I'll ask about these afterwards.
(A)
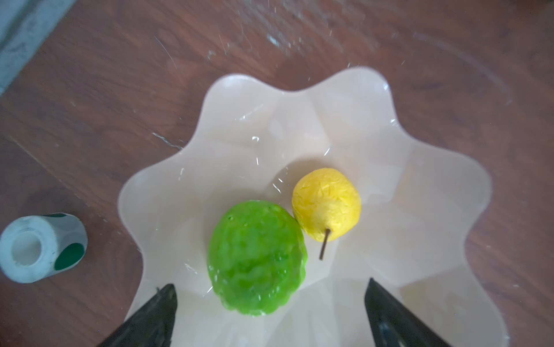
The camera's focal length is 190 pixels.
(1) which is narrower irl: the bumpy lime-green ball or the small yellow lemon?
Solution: The small yellow lemon.
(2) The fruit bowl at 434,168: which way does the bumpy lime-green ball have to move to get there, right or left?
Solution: Right.
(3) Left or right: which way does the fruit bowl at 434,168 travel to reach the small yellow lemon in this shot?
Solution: Left.
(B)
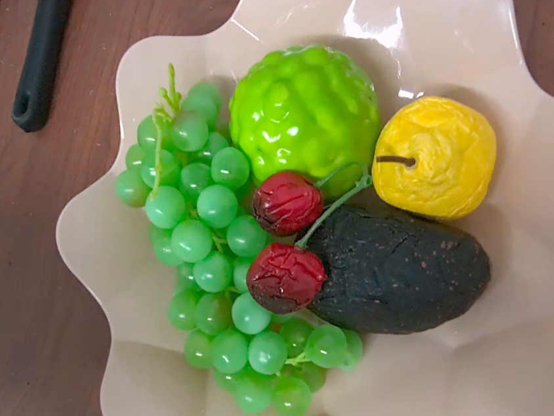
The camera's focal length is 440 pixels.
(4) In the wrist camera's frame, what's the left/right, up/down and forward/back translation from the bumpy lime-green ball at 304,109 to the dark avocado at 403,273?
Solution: 0.041m right, 0.066m down and 0.006m back.
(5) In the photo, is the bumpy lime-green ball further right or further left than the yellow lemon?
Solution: Left.
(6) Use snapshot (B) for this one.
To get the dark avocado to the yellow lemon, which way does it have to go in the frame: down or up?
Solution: Up.
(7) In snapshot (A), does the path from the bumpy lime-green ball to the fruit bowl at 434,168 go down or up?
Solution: Up.
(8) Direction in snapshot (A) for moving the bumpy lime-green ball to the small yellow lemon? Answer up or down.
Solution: Up.
